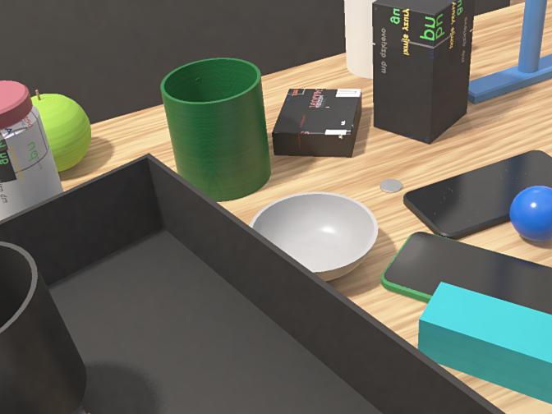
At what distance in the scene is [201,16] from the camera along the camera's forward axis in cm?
100.3

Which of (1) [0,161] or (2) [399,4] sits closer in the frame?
(1) [0,161]

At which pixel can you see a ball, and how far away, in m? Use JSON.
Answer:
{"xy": [539, 213], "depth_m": 0.552}

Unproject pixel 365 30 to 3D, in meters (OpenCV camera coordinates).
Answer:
(0.097, -0.191, 0.798)

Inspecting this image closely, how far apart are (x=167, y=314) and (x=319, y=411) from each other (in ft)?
0.474

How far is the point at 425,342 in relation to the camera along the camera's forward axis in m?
0.482

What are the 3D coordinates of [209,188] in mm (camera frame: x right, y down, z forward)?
(-59, -17, 652)

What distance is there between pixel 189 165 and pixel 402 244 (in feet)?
0.651

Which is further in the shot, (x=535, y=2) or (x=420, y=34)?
(x=535, y=2)

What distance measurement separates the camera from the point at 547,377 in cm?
44.4

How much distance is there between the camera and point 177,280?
0.573 meters

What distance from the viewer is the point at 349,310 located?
433 mm

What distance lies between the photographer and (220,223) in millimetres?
529

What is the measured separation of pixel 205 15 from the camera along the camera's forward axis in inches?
39.55

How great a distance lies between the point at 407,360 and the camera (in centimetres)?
40.6

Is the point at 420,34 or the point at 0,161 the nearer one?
the point at 0,161

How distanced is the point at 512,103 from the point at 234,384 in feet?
1.449

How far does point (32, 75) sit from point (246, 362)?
607mm

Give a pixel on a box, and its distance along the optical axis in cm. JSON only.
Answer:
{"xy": [318, 123], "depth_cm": 70.4}
